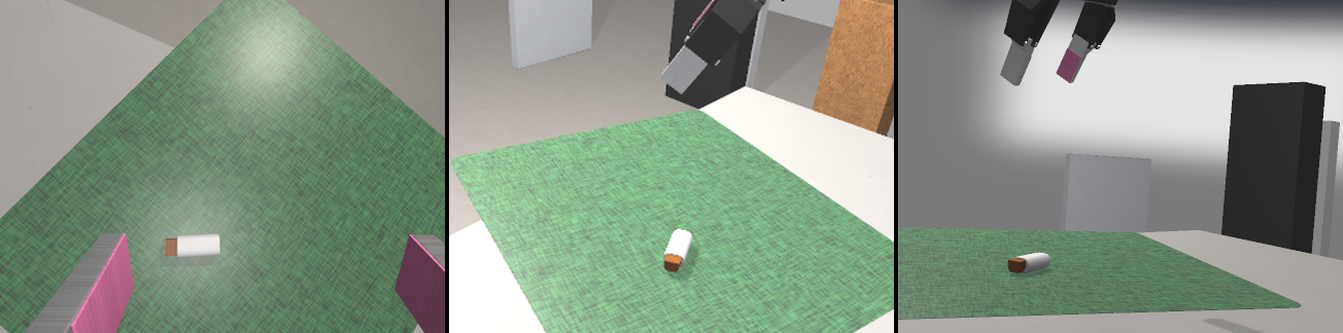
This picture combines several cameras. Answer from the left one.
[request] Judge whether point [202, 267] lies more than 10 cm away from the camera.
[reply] yes
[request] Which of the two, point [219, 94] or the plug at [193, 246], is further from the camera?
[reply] point [219, 94]
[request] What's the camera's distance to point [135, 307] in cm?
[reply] 27.6 cm
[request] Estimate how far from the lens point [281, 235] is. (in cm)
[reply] 30.5 cm
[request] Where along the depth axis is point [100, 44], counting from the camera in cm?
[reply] 31.0 cm
